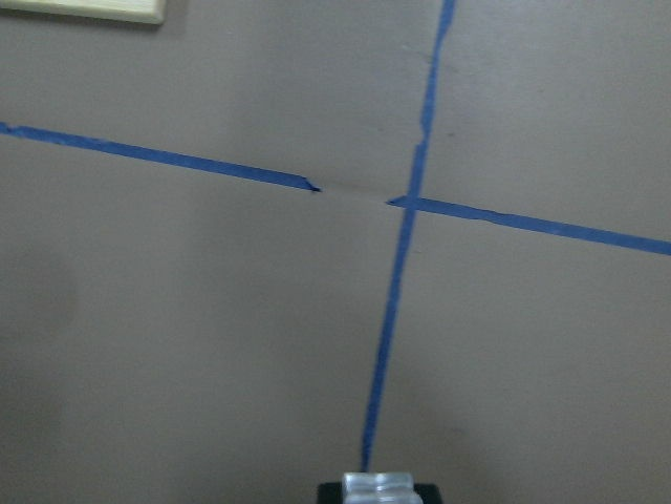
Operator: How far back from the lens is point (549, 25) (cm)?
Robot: 35.9
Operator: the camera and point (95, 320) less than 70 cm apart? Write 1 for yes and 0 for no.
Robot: 1
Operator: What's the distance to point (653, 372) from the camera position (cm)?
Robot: 36.3
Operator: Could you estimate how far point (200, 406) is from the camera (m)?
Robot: 0.396
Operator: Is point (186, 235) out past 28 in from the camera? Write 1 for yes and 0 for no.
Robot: 0
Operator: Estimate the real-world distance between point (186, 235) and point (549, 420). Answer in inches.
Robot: 12.5
